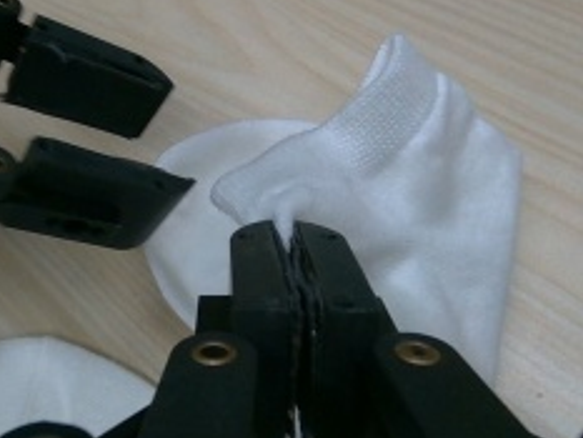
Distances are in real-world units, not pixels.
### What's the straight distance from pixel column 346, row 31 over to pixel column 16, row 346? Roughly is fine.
The straight-line distance between pixel column 346, row 31 and pixel column 16, row 346 is 16 centimetres.

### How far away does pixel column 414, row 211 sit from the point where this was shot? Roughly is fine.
The depth of pixel column 414, row 211 is 11 centimetres.

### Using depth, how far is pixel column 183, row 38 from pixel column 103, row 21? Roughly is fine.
The straight-line distance between pixel column 183, row 38 and pixel column 103, row 21 is 4 centimetres.

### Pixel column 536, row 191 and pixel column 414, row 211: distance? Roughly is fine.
Measured in 3D, the distance from pixel column 536, row 191 to pixel column 414, row 211 is 8 centimetres.

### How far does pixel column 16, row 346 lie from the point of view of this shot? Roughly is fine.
Along the camera's viewing axis, pixel column 16, row 346 is 15 centimetres out.

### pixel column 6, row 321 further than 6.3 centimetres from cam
yes

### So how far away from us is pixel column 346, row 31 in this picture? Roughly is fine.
The range from the camera to pixel column 346, row 31 is 21 centimetres.

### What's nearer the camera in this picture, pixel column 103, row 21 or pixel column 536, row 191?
For pixel column 103, row 21 versus pixel column 536, row 191, closer to the camera is pixel column 536, row 191.

